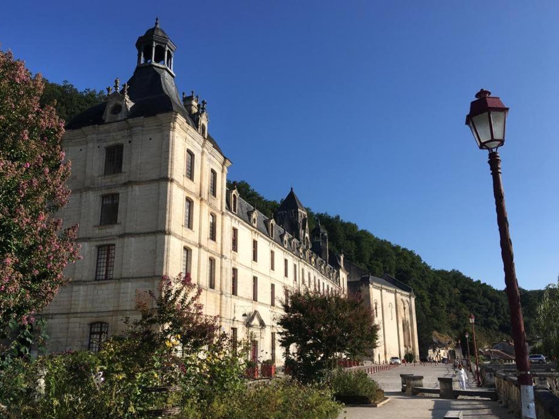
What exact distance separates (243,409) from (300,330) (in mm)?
10960

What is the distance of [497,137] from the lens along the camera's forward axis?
556 cm

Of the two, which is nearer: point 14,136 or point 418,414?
point 14,136

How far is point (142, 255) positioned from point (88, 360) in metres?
16.7

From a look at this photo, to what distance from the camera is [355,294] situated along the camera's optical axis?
21311mm

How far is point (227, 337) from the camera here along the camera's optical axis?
1106cm

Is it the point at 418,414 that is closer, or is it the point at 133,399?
the point at 133,399

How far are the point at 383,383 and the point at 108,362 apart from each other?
79.0 ft

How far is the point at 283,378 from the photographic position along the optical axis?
13805 mm

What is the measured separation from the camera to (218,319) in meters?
27.7

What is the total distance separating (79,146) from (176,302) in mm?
15118

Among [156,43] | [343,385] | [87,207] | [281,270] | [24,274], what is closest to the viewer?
[24,274]

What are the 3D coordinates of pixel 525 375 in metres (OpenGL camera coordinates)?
(2.55, -1.72, -5.01)

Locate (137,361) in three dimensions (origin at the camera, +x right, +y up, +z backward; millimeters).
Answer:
(-2446, -2620, -8187)

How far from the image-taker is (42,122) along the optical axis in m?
9.19

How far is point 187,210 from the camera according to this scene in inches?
1086

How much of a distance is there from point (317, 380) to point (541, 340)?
24.8 ft

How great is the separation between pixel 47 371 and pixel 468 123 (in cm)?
839

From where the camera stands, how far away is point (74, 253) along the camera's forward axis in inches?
388

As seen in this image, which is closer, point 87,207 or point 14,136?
point 14,136

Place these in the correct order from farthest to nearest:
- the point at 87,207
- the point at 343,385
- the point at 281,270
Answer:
the point at 281,270 > the point at 87,207 > the point at 343,385

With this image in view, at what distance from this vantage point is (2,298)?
24.1 feet

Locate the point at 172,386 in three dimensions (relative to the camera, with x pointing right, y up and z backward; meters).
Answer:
(-1.81, -2.99, -8.04)
